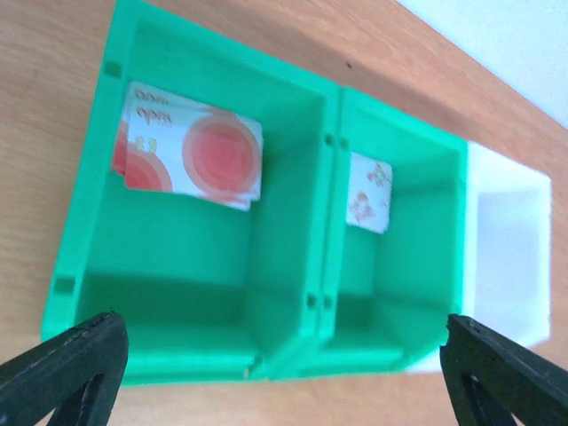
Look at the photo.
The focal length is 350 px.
the depth at the spot at 439,98? Answer in cm. Return JSON.

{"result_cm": 37}

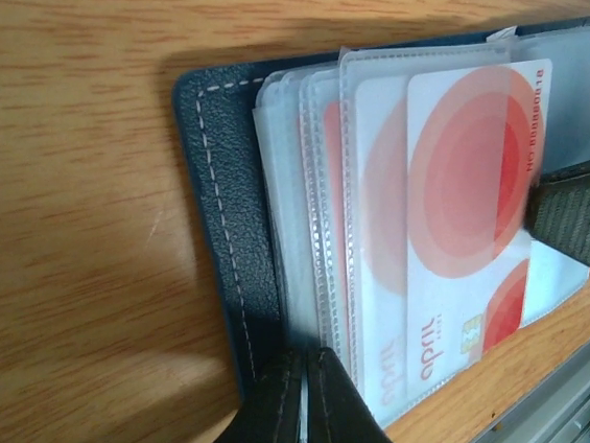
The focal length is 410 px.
the depth at the spot at 430,257? Answer in cm. Return JSON.

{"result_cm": 10}

